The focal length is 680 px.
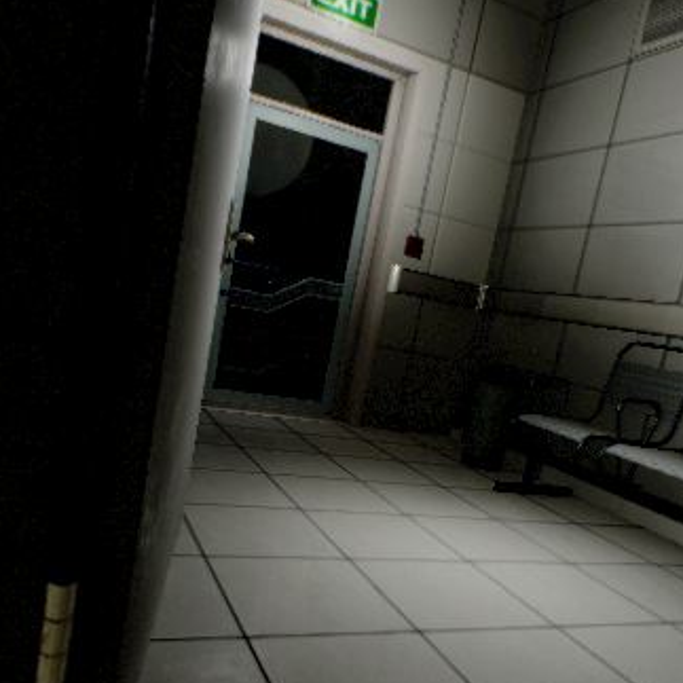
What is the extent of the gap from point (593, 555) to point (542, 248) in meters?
2.47

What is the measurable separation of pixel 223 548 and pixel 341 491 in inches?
40.6

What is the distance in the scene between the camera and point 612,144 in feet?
14.1

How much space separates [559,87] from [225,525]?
3.96 meters

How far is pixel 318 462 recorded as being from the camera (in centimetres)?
361

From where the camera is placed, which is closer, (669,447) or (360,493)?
(360,493)

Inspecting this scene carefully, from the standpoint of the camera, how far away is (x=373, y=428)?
5.03 metres

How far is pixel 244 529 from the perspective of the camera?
2.35m

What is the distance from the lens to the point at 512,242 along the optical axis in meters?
5.05

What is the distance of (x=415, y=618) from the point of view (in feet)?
6.15

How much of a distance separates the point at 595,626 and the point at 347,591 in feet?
2.65

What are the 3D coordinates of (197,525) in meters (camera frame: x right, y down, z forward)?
(-0.50, 0.66, 2.31)

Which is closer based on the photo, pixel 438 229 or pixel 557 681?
pixel 557 681

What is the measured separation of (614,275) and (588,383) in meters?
0.65

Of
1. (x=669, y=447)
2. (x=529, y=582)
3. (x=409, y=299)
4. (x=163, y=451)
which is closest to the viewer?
(x=163, y=451)

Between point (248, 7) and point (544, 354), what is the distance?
3.49 metres

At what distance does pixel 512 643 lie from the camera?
1.82m

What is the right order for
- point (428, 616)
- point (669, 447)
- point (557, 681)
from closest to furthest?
1. point (557, 681)
2. point (428, 616)
3. point (669, 447)

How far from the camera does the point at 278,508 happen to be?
2670mm

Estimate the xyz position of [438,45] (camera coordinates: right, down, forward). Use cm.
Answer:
(67, -197, 491)

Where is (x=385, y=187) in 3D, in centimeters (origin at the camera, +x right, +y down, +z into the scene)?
(32, -105, 499)

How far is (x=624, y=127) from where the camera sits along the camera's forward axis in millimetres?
4243

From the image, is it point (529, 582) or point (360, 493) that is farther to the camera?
point (360, 493)
